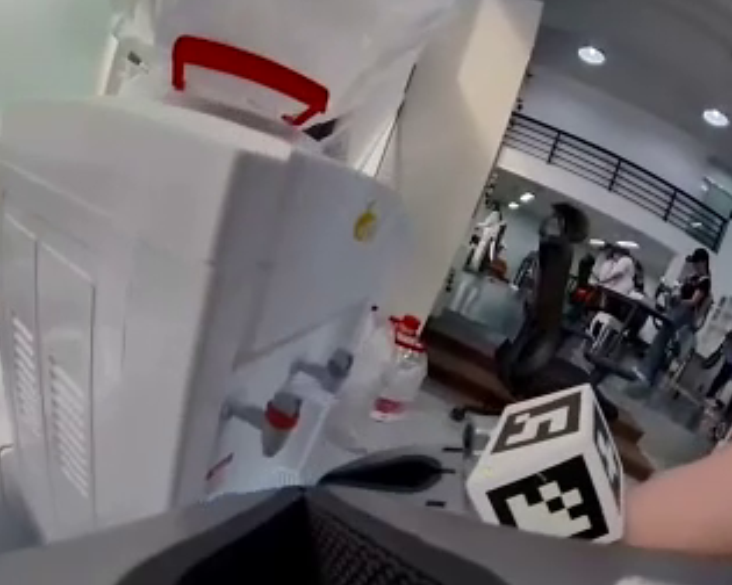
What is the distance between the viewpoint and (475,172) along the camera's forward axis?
131.6cm

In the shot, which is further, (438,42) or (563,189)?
(563,189)

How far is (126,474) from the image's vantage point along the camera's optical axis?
17.6 centimetres

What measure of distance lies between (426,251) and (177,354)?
1.32m

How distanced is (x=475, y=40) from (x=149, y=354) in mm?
1588

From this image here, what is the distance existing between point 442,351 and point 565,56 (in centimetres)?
685.0

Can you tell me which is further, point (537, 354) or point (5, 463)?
point (537, 354)

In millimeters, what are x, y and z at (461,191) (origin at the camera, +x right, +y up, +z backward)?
(369, 389, -1340)

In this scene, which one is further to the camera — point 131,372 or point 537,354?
point 537,354

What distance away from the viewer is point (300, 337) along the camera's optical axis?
0.863ft

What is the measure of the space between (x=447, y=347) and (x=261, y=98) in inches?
89.23

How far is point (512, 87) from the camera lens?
4.041 feet

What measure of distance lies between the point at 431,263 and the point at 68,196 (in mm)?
1324

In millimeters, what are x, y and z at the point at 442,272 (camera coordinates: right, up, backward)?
(304, 79, -1398)

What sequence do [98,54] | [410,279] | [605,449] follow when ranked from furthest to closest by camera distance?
1. [410,279]
2. [98,54]
3. [605,449]

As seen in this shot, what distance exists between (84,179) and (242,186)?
0.343 ft

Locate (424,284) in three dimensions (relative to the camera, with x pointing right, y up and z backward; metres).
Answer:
(0.234, 0.034, -1.422)

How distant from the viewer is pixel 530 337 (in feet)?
4.98

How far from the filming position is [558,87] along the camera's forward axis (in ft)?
19.43

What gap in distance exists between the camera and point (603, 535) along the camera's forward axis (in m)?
0.14

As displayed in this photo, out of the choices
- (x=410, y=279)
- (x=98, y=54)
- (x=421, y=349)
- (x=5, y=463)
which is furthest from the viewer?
(x=410, y=279)

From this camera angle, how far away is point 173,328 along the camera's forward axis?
0.456 feet

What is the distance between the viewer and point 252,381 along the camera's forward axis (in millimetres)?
218
